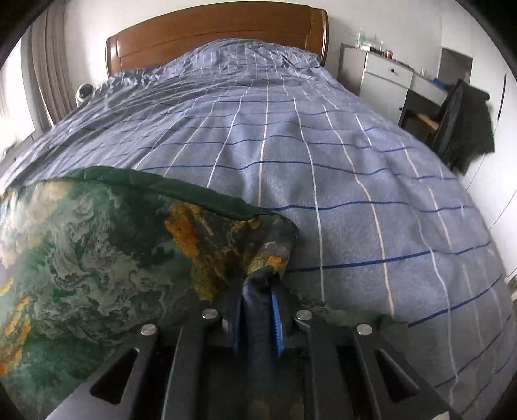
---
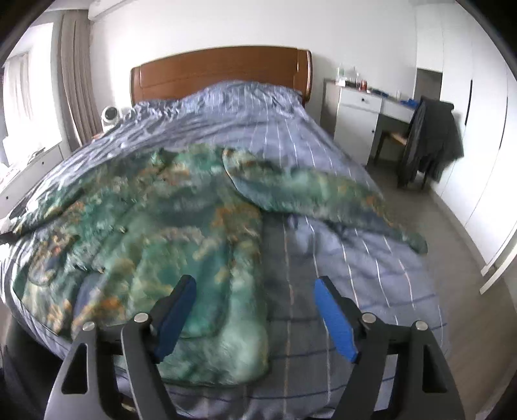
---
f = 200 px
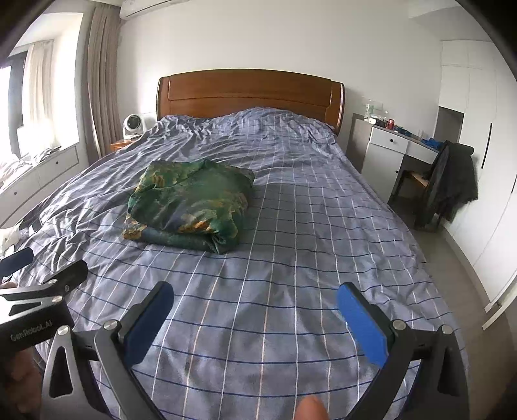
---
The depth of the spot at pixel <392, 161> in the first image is 202 millimeters.
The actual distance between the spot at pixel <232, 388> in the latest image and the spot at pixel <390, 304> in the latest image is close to 330 millimeters.
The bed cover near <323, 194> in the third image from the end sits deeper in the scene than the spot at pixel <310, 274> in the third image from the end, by 45 millimeters.
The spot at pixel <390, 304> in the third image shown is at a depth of 310 millimeters.
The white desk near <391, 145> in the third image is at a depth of 1334 millimeters.
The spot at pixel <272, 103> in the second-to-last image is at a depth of 1226 millimeters.
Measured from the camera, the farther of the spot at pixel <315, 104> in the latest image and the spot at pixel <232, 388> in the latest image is the spot at pixel <315, 104> in the latest image.
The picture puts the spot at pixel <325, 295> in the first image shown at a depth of 113 millimeters.
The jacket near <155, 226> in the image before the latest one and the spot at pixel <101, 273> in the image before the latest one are 125 millimeters apart.
